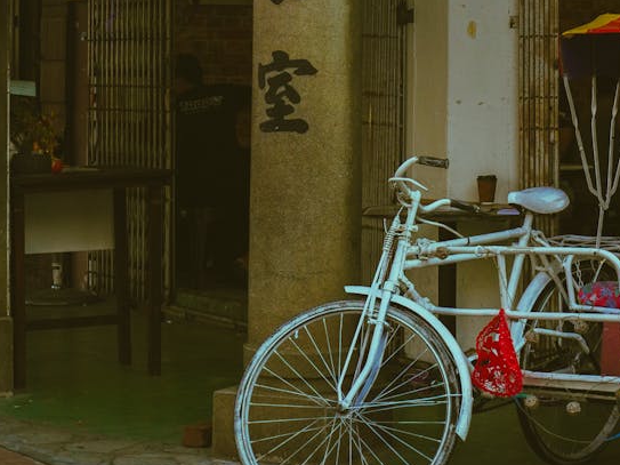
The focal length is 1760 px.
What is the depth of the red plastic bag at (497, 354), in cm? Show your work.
Opposite edges: (493, 317), (514, 397)
True size ≈ 30.5 cm
Apparent size = sqrt((514 - 493)^2 + (397 - 317)^2) = 83 px
Distance = focal length * true size / apparent size = 1760 * 30.5 / 83 = 646.7 cm
